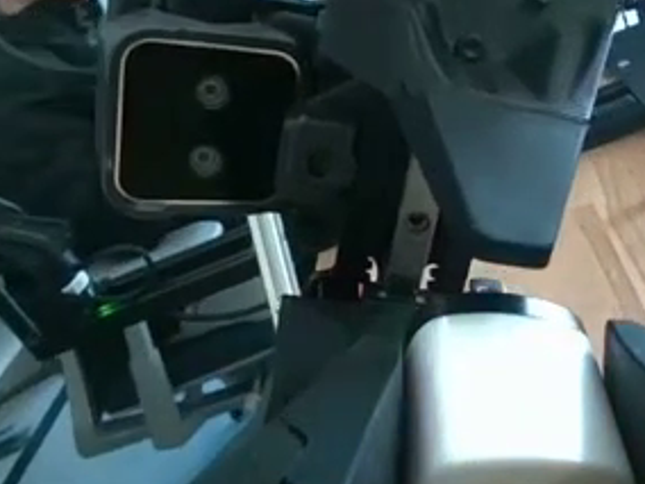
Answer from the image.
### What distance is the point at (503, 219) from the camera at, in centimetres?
Roughly 11 cm

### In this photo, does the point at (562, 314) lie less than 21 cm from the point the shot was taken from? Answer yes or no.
Yes

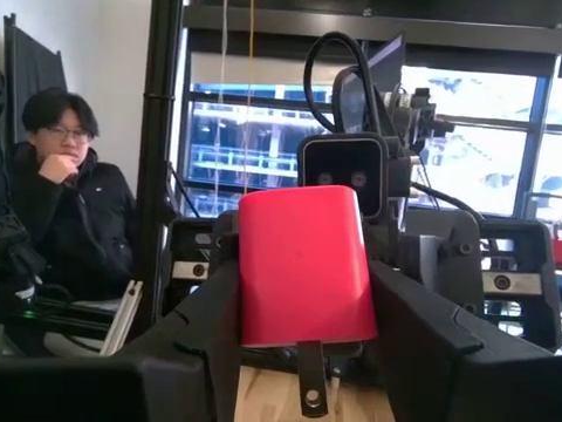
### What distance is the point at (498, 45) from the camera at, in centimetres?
Roughly 318 cm

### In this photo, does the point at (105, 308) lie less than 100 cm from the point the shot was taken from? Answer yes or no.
Yes

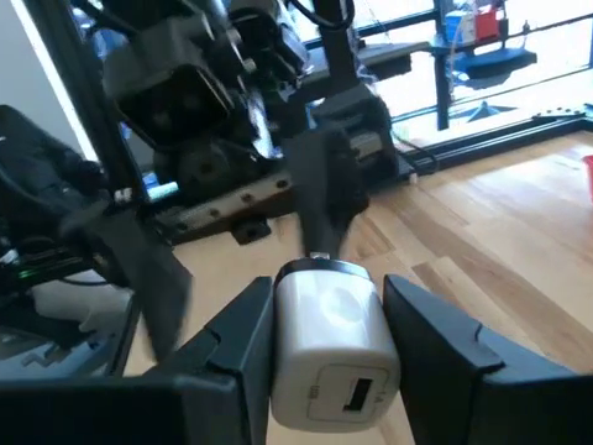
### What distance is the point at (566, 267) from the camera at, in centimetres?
Roughly 39 cm

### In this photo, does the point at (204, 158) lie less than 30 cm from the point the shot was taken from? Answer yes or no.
Yes

